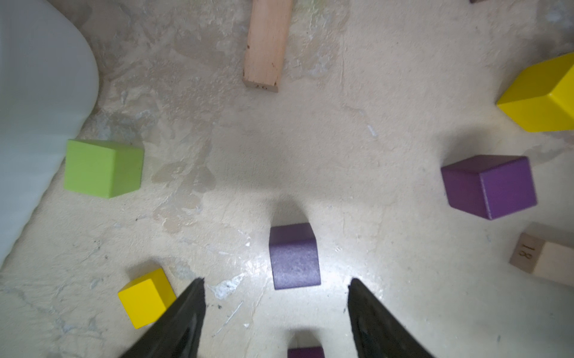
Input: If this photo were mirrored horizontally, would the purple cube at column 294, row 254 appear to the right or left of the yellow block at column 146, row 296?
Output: left
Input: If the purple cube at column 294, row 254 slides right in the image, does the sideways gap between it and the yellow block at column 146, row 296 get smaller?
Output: no
